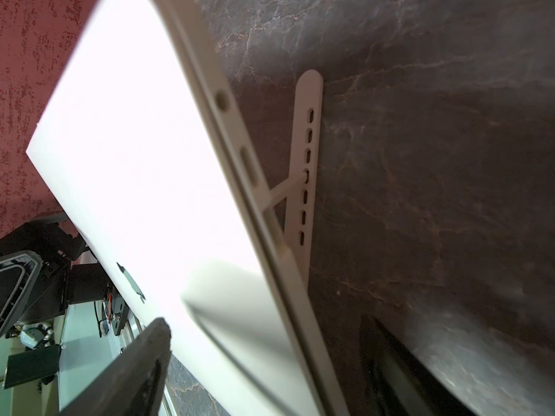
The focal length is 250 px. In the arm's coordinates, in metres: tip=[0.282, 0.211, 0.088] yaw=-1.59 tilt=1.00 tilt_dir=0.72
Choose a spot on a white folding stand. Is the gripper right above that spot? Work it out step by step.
White folding stand: at (305, 173)
Going straight down, the gripper lands at: (355, 304)
Error right in the image ≈ -0.029 m
Error up in the image ≈ 0.079 m
Image right, in the arm's axes = (cos(yaw), sin(yaw)) = (cos(-1.59), sin(-1.59)) = (-0.019, -1.000)
Image up, in the arm's axes = (-sin(yaw), cos(yaw)) = (1.000, -0.019)
Move = error right × image right + error up × image up = -0.029 × (-0.019, -1.000) + 0.079 × (1.000, -0.019) = (0.080, 0.027) m
Target = tip + move = (0.282, 0.211) + (0.080, 0.027) = (0.362, 0.238) m
Length of the move = √(0.080² + 0.027²) = 0.084 m
Lined up (within 0.02 m)? 0.084 ≥ 0.02, so no
